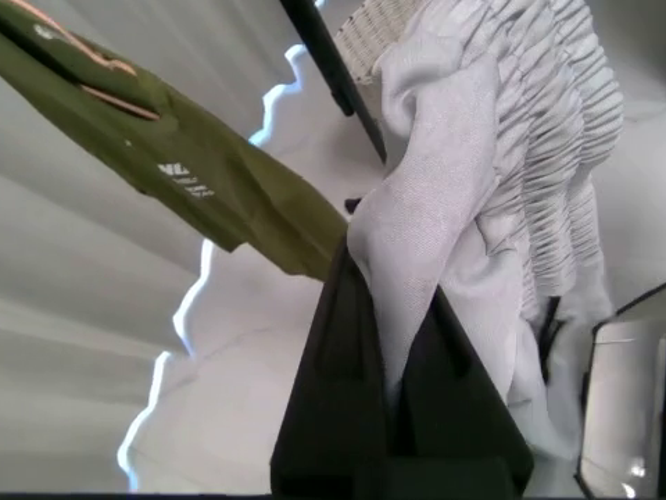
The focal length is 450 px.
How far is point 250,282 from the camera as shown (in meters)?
1.373

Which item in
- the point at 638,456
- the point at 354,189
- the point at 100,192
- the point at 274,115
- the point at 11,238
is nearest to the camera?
the point at 638,456

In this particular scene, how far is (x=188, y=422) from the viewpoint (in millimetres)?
1269

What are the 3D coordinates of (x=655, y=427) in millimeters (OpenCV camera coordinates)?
(486, 267, 668)

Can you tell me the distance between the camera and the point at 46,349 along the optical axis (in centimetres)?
106.2

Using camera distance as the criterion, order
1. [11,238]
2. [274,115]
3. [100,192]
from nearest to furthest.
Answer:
[11,238] < [100,192] < [274,115]

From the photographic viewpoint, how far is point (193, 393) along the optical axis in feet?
4.266

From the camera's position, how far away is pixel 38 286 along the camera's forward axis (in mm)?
996

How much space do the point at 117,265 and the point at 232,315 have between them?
35.4 centimetres

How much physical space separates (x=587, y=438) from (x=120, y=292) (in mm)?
1092

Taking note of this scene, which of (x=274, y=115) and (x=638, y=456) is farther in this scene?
(x=274, y=115)

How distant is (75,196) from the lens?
3.409 feet

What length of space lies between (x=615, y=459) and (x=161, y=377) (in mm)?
1168

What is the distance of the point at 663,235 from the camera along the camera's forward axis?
99.1cm

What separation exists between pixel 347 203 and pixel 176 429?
81.2cm

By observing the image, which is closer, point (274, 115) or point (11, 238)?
point (11, 238)

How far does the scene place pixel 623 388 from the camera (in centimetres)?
70.2

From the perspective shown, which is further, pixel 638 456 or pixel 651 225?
pixel 651 225

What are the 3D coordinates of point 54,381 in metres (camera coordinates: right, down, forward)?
(-0.673, 0.318, 1.083)

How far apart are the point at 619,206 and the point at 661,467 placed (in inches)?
24.35

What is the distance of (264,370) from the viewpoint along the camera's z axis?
1239 millimetres

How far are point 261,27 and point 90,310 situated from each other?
108.5cm

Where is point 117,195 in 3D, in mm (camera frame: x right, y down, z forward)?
(-549, -140, 1147)
